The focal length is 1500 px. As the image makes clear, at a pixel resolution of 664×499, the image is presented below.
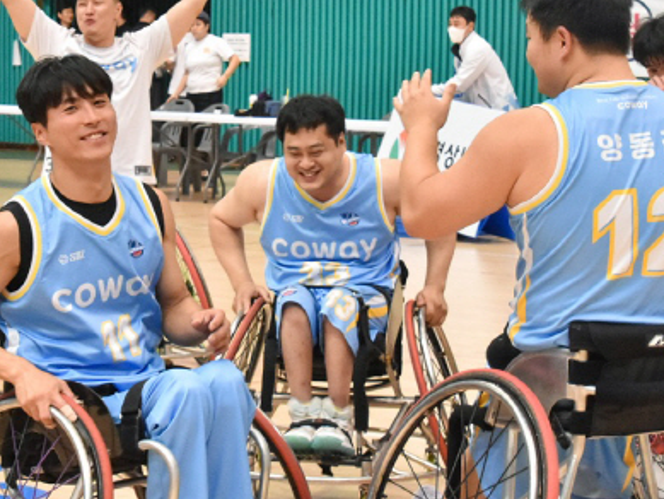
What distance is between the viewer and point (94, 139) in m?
3.27

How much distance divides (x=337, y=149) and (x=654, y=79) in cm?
96

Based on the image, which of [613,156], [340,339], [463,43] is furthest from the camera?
[463,43]

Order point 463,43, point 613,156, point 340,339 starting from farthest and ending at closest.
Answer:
point 463,43, point 340,339, point 613,156

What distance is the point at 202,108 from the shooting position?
14.0 metres

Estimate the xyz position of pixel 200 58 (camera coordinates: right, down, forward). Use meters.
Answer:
(-1.21, -1.75, 13.77)

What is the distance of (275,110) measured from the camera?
43.5 feet

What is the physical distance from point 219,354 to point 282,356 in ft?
2.90

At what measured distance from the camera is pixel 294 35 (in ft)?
51.1

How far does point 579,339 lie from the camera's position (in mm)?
2875

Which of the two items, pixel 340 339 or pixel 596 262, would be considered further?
pixel 340 339

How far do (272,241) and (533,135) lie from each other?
1.84 m

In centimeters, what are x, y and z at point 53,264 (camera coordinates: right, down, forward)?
(-61, 3, 325)

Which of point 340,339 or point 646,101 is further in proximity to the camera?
point 340,339

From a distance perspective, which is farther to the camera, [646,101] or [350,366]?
[350,366]

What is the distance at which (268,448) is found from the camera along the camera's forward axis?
327cm

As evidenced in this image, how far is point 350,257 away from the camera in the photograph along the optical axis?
4.64 meters

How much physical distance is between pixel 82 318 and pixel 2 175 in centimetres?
1216

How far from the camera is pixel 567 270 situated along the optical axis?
9.85ft

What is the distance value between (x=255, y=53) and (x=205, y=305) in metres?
11.3

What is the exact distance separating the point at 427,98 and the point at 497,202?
285 mm

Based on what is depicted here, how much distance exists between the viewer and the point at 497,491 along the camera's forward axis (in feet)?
10.4

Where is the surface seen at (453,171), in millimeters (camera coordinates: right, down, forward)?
(241, -155, 3005)
